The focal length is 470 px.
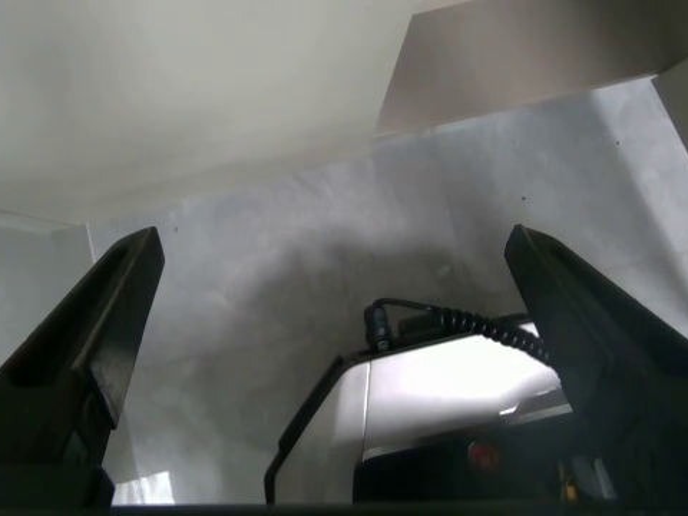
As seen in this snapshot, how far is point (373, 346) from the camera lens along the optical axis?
498 millimetres

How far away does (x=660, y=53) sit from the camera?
59.6 centimetres

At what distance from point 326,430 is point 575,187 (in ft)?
1.71

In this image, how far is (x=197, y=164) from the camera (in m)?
0.41

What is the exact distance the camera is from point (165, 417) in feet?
2.20

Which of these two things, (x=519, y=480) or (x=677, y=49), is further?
(x=677, y=49)

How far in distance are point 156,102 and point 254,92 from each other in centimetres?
6.4

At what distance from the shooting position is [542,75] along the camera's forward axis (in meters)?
0.59

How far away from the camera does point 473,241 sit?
2.339ft

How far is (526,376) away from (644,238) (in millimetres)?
390

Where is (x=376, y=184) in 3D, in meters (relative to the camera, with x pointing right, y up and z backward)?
(0.045, 0.110, -0.706)

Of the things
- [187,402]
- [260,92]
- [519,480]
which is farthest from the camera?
[187,402]

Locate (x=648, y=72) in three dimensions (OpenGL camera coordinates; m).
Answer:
(0.367, 0.225, -0.598)

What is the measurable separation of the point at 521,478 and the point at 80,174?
48.9 cm

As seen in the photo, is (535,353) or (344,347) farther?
(344,347)

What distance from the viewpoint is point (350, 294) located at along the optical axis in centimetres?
69.9

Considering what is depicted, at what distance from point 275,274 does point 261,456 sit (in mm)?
272

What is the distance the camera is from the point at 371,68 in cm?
33.0

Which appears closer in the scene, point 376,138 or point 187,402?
point 376,138

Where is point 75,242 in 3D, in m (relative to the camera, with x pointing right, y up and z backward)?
(-0.382, 0.022, -0.628)

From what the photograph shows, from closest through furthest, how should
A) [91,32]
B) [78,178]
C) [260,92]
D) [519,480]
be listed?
[91,32] < [260,92] < [78,178] < [519,480]

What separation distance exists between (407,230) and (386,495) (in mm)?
374

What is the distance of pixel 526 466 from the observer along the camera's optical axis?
0.47 meters
